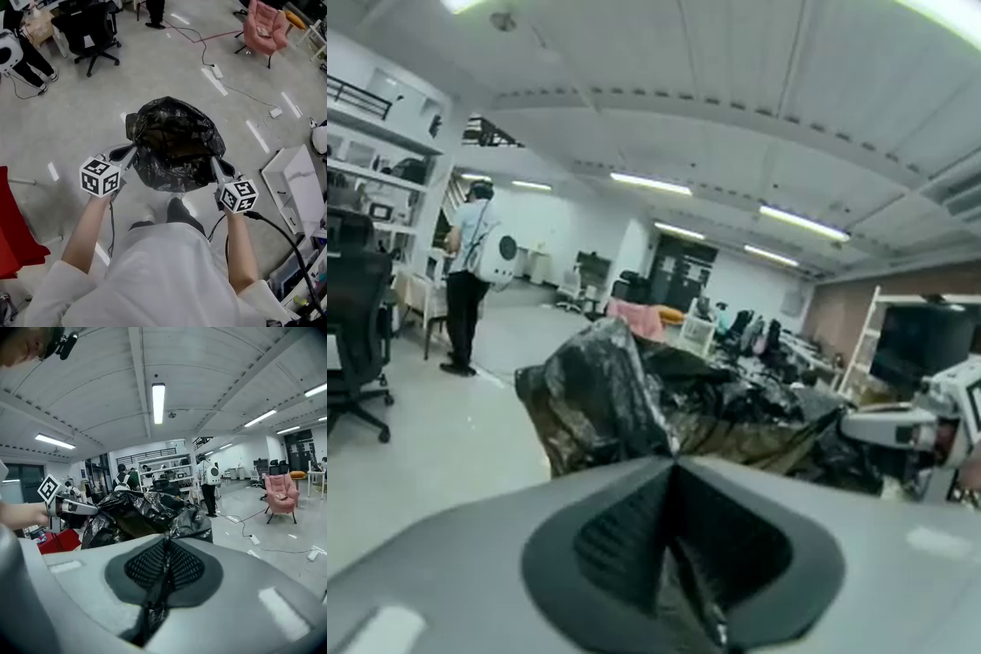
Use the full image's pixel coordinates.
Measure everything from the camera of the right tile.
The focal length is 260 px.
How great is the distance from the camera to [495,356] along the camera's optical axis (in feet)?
8.261

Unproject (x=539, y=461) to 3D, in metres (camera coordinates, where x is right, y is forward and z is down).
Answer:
(-0.687, 1.421, 0.793)

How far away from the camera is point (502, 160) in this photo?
462.3 centimetres

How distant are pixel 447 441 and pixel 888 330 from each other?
3635 mm

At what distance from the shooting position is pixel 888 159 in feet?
5.344

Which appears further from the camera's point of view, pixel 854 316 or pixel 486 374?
pixel 854 316

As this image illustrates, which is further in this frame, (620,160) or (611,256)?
(611,256)

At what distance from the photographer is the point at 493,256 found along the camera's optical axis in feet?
5.638

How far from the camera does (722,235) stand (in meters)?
4.709

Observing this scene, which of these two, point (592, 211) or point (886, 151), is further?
point (592, 211)

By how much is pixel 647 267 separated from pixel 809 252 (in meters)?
3.180

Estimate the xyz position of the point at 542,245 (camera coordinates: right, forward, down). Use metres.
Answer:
(-2.255, 5.088, -1.642)

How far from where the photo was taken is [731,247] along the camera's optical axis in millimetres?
4807

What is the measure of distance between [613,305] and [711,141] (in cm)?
222.8

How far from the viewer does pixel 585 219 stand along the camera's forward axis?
4.805 metres

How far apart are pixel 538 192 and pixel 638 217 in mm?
2202

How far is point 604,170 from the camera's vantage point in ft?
14.242
